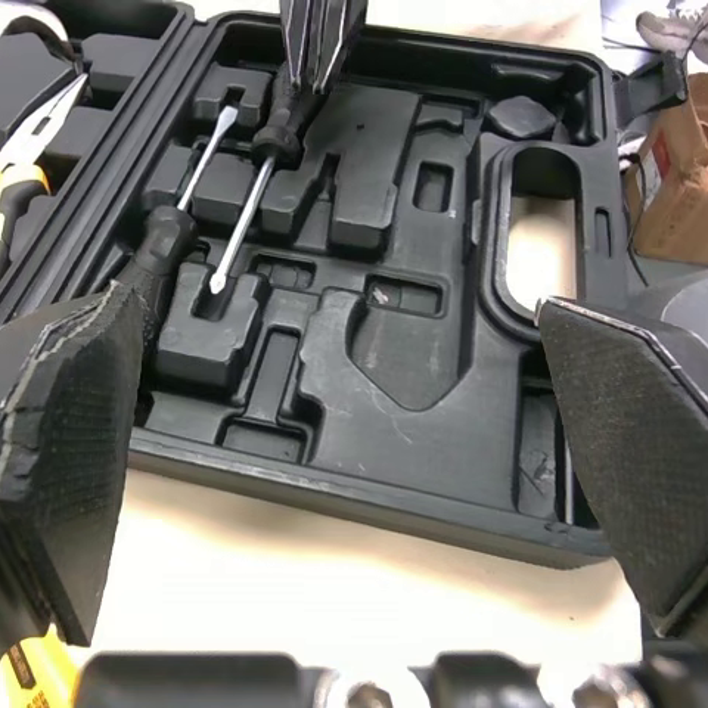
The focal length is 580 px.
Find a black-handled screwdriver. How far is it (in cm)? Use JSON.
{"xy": [148, 273], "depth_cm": 20.2}
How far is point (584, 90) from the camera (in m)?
0.25
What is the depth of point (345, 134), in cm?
24.1
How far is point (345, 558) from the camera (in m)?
0.18
